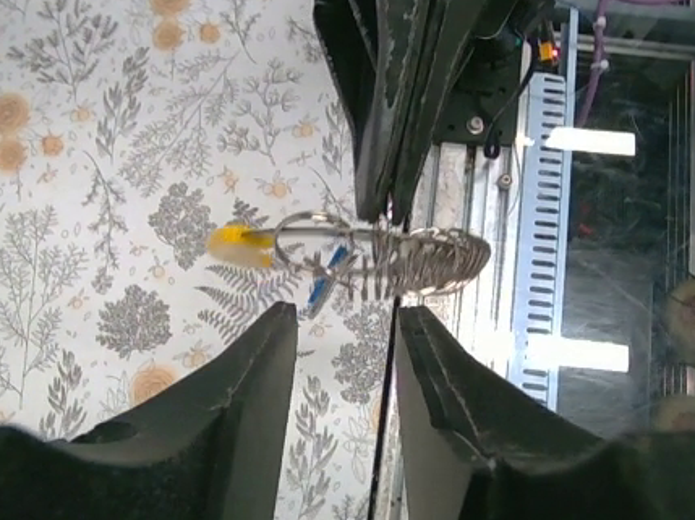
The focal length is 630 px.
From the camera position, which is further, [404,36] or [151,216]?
[151,216]

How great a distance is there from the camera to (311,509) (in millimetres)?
484

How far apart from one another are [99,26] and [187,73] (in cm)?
10.0

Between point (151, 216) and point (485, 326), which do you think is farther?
point (151, 216)

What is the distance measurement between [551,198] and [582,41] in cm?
15.4

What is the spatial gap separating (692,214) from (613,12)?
0.198 meters

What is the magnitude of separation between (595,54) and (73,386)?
1.726ft

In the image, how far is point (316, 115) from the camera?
551 mm

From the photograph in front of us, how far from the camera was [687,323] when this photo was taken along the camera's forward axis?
0.498 meters

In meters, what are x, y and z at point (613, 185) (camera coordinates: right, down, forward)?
(0.224, -0.063, 0.524)

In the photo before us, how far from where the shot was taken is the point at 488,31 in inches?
7.76

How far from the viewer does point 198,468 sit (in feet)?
0.181

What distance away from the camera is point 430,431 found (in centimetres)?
8.1

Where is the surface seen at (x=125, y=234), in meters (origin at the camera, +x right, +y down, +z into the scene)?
(-0.189, -0.022, 0.537)

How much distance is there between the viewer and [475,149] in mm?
537

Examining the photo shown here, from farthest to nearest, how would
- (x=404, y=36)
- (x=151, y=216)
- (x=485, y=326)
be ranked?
(x=151, y=216) → (x=485, y=326) → (x=404, y=36)

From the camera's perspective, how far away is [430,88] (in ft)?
0.480

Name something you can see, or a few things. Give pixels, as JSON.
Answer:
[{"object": "yellow-headed key", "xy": [234, 242]}, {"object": "ring", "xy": [316, 227]}, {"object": "coiled chain", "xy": [438, 263]}]
